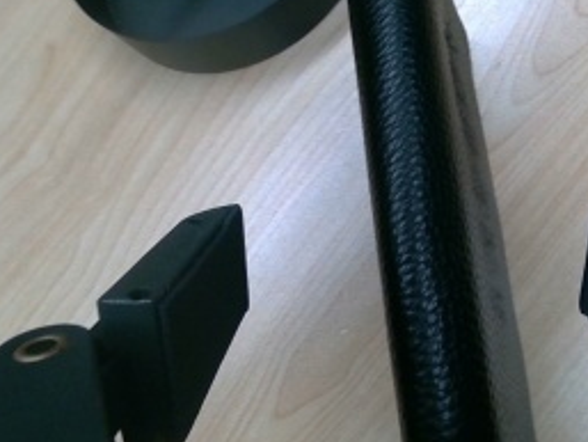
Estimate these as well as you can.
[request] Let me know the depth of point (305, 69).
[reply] ~22.7 cm.
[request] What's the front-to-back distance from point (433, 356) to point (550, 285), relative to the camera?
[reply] ~9.1 cm.
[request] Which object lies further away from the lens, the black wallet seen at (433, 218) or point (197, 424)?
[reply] Point (197, 424).
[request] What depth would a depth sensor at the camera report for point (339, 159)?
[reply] ~21.4 cm.
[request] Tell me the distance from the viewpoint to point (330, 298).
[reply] ~20.6 cm.
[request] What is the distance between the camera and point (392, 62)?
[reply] ~9.0 cm.
